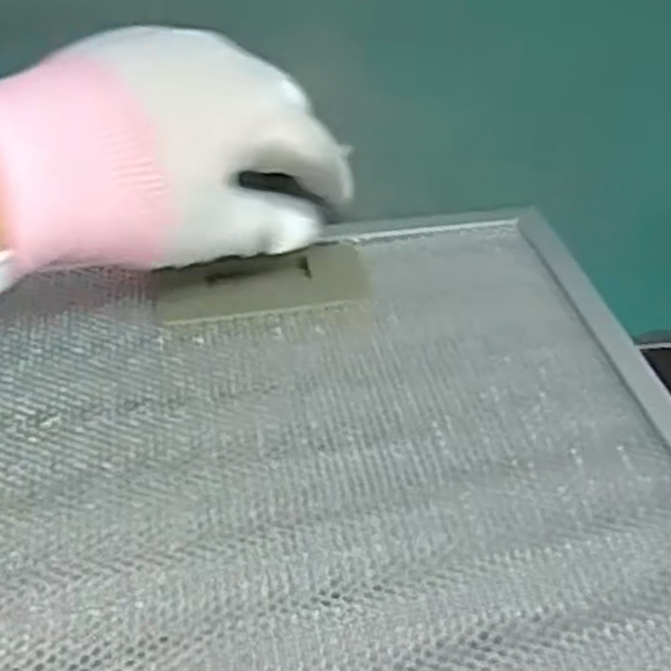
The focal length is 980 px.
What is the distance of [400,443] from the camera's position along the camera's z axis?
32.5 cm

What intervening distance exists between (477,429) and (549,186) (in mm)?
187

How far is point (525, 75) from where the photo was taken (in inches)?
18.33

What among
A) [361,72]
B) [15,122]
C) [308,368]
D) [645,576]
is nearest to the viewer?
[645,576]

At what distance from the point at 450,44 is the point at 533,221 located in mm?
99

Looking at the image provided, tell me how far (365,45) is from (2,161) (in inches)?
8.61

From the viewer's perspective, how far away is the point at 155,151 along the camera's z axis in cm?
32.1

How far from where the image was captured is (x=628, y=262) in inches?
18.50

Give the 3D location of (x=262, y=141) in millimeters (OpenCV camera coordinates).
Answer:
(-25, -66, 334)

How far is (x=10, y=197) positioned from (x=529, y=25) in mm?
272

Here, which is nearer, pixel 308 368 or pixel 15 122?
pixel 15 122

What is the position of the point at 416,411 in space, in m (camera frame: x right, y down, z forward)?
(0.028, 0.026, 0.338)

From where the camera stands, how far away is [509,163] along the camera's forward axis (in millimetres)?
473

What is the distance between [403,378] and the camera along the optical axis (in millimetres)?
351

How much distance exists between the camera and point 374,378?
0.350 m

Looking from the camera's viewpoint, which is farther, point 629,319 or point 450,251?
point 629,319

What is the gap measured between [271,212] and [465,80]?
15.4 cm

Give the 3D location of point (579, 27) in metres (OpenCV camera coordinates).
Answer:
(0.115, -0.146, 0.462)

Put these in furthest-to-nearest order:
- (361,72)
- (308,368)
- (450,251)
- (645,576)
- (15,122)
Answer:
1. (361,72)
2. (450,251)
3. (308,368)
4. (15,122)
5. (645,576)

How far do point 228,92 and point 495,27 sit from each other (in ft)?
0.616

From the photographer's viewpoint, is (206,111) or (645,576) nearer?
(645,576)

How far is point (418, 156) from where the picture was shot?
1.541 ft

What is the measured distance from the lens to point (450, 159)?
47.1 cm
